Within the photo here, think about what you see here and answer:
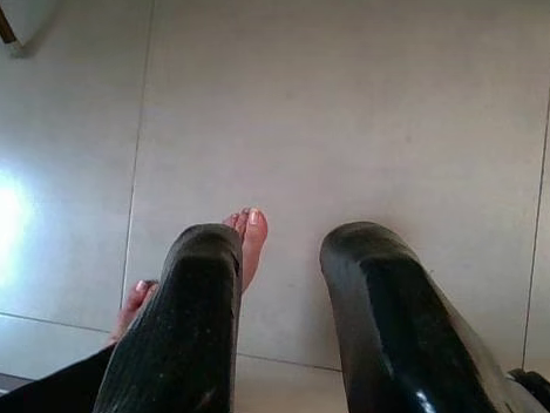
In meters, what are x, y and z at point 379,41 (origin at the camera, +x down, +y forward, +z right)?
(-0.226, 0.657, 0.142)

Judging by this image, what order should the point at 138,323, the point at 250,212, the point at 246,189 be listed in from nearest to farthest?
the point at 138,323
the point at 250,212
the point at 246,189

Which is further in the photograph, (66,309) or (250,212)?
(66,309)

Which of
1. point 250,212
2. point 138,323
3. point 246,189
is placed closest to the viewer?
point 138,323

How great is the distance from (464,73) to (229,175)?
34.8 centimetres

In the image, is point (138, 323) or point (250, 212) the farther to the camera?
point (250, 212)

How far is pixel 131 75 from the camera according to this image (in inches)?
28.55

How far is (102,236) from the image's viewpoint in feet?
2.378

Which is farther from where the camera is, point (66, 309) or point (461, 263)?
point (66, 309)

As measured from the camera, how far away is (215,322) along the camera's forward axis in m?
0.062

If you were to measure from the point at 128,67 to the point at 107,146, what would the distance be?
0.414ft

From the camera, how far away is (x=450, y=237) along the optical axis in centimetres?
63.8

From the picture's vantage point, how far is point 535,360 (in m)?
0.620

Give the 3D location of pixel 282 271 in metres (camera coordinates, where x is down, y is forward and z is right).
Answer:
(0.092, 0.674, 0.009)

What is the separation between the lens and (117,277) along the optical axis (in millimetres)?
719

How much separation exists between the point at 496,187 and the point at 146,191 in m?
0.492

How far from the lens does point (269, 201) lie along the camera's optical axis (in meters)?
0.679

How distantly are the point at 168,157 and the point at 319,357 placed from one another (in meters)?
0.363

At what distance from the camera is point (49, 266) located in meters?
0.740

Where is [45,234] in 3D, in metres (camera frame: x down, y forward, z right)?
(0.044, 0.743, -0.370)

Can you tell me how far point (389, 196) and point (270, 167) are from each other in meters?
0.170

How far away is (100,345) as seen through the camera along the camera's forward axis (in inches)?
28.40

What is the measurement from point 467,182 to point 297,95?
0.258m
